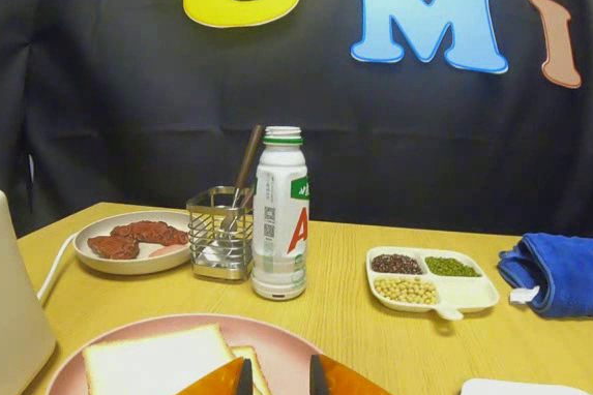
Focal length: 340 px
1. To slide the folded blue cloth at (569, 274) toward the centre of the photo, which side of it should I push, left or right?
Right
2. Suppose the image is cut down the middle and the two halves trade places. Would the part of the folded blue cloth at (569, 274) then sit in the right-hand half?
No
